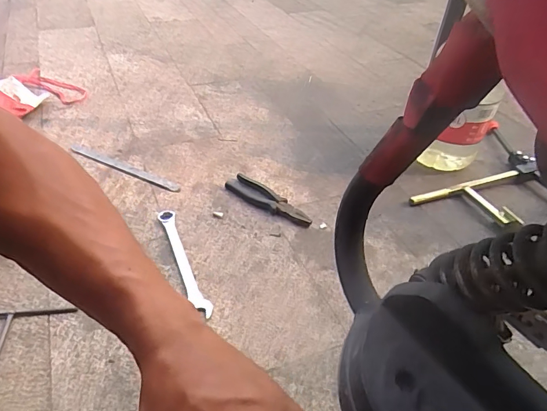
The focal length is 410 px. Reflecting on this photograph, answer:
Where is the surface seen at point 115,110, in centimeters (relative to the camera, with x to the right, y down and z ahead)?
(-39.8, -24.0, 103.0)

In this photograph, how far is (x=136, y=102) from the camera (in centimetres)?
107.8

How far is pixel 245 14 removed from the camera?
5.635ft

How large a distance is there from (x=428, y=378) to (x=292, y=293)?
43.5cm

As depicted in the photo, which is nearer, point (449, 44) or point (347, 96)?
point (449, 44)

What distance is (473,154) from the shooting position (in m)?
0.944

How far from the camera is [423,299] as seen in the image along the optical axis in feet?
0.799

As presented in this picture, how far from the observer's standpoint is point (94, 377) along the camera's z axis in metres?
0.542

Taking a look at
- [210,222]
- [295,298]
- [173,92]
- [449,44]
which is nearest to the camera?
[449,44]

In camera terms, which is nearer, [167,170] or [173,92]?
[167,170]

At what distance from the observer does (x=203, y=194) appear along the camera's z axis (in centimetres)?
82.9

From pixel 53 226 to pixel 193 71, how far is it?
1061mm

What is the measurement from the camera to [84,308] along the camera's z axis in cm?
27.9

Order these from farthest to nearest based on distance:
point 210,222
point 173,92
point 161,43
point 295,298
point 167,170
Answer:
point 161,43 > point 173,92 > point 167,170 > point 210,222 > point 295,298

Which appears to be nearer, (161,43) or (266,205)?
(266,205)

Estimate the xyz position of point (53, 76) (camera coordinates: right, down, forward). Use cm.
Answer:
(-60.4, -35.4, 111.8)

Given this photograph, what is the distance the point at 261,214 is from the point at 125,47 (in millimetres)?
846

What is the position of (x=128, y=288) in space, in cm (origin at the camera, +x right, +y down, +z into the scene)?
(-9.0, 5.2, 25.7)

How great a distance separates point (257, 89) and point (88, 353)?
869mm

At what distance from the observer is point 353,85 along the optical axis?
1.300 metres

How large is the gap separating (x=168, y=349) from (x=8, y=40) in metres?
1.411

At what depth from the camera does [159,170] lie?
2.858ft

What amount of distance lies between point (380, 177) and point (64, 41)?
1.376 meters
